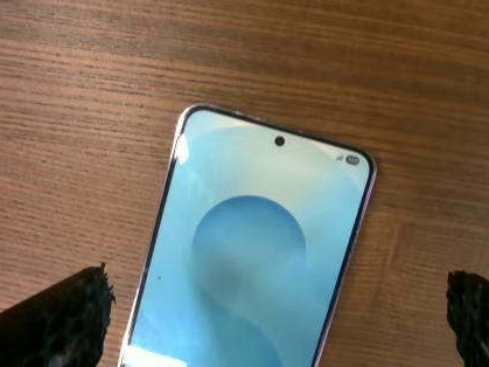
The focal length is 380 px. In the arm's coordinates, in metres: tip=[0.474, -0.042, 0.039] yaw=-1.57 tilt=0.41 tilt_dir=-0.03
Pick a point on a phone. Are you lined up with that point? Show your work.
Phone: at (269, 185)
Where the gripper would land: (282, 245)
Offset right in the image ~ -0.005 m
Offset up in the image ~ 0.022 m
Image right, in the arm's axes = (cos(yaw), sin(yaw)) = (cos(-1.57), sin(-1.57)) = (0.001, -1.000)
Image up, in the arm's axes = (-sin(yaw), cos(yaw)) = (1.000, 0.001)
Move = offset right * image right + offset up * image up = -0.005 * (0.001, -1.000) + 0.022 * (1.000, 0.001) = (0.022, 0.005) m
New position = tip + move = (0.474, -0.042) + (0.022, 0.005) = (0.496, -0.037) m
Length of the move = sqrt(0.022**2 + 0.005**2) = 0.023 m
Lined up (within 0.02 m)? 0.023 >= 0.02, so no
